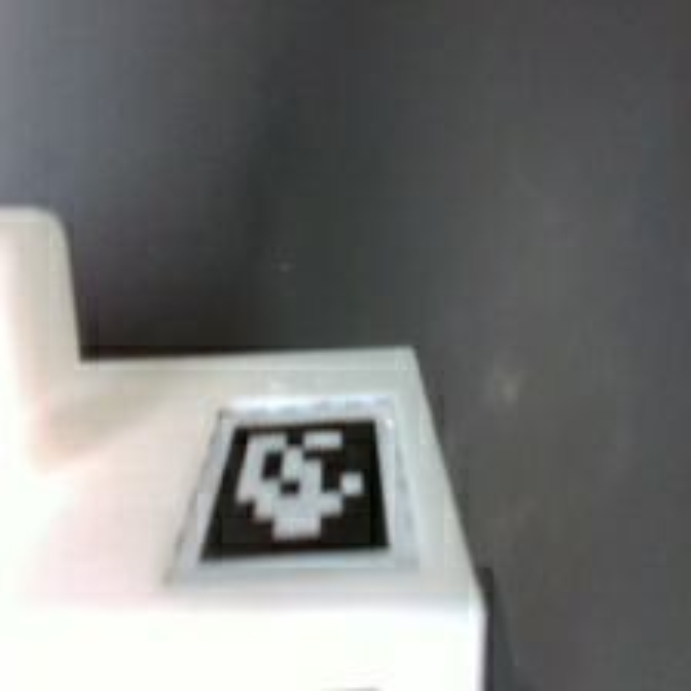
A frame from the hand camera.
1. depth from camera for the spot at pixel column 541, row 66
Looks like 0.131 m.
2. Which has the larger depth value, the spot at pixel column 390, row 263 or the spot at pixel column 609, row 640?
The more distant is the spot at pixel column 609, row 640.
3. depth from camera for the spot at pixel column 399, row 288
0.135 m, roughly.
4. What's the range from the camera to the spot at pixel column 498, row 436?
The camera is 0.150 m from the spot at pixel column 498, row 436.
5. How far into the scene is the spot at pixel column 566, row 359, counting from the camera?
About 0.149 m from the camera.
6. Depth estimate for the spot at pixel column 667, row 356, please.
Somewhere near 0.155 m.
